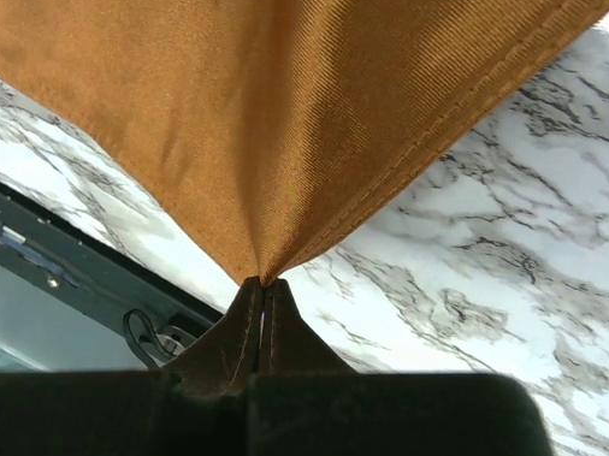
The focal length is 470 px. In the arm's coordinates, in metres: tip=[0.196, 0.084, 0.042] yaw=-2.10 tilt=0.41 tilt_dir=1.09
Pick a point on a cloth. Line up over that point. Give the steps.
Cloth: at (275, 80)
Where the gripper would land: (304, 218)
Offset right in the picture ≈ -0.007 m
Offset up in the picture ≈ 0.059 m
Picture right, in the arm's axes = (cos(yaw), sin(yaw)) = (cos(-2.10), sin(-2.10)) = (-0.505, -0.863)
Picture up, in the arm's axes = (-sin(yaw), cos(yaw)) = (0.863, -0.505)
Move = offset right * picture right + offset up * picture up = -0.007 * (-0.505, -0.863) + 0.059 * (0.863, -0.505) = (0.054, -0.024) m
New position = tip + move = (0.196, 0.084) + (0.054, -0.024) = (0.250, 0.060) m
Length of the move = sqrt(0.054^2 + (-0.024)^2) = 0.059 m
Lined up already (within 0.02 m)? 0.059 >= 0.02, so no
